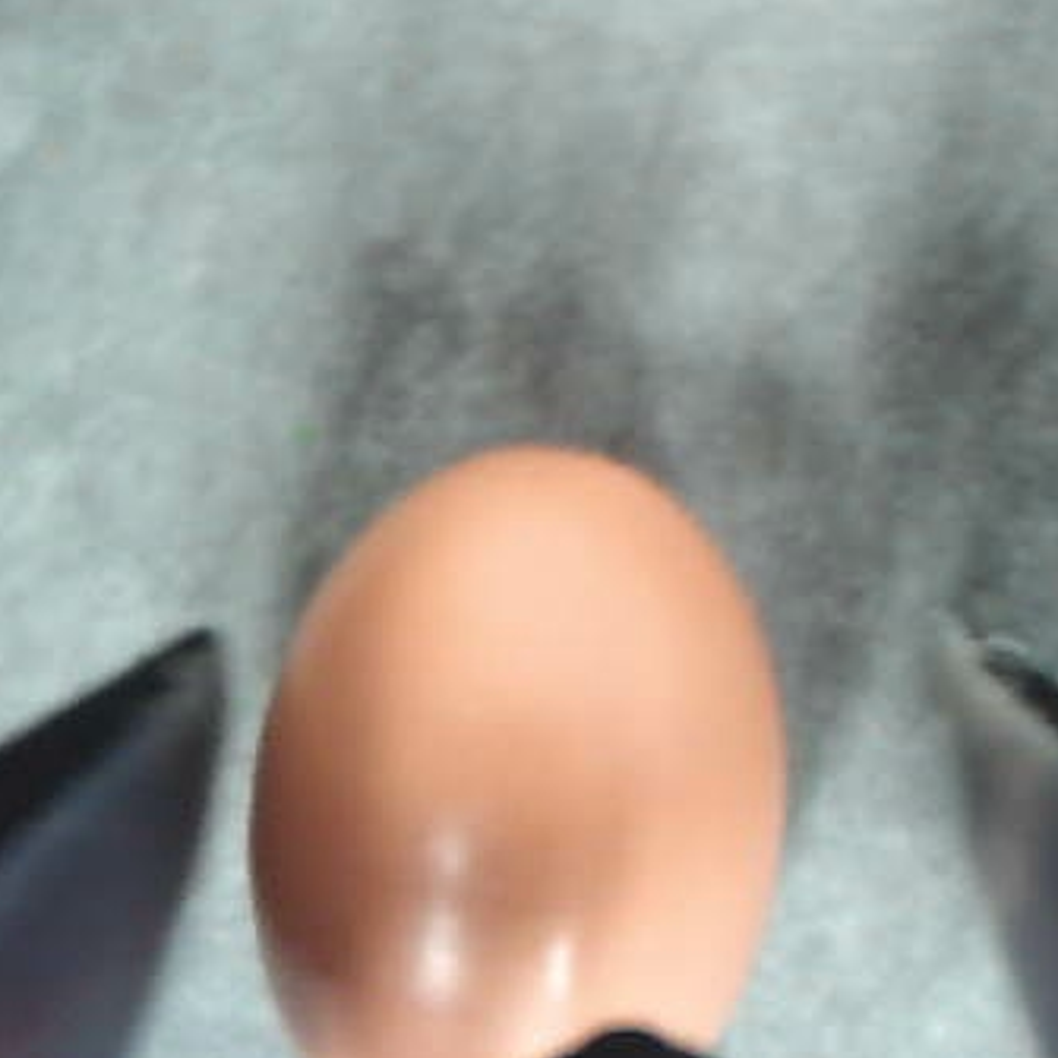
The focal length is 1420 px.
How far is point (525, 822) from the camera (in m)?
0.103
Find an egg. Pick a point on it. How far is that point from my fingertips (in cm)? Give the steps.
Where the fingertips would meet: pixel (608, 665), depth ≈ 13.4 cm
Egg: pixel (513, 775), depth ≈ 10.3 cm
Ahead = object depth − fingertip depth = 10.3 − 13.4 = -3.1 cm
Right of the fingertips ≈ -0.7 cm
Down from the fingertips ≈ 0.2 cm
Total distance = √(ahead² + right² + down²) = √((-3.1)² + (-0.7)² + 0.2²) = 3.2 cm
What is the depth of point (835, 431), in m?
0.135
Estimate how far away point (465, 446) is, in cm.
13.9
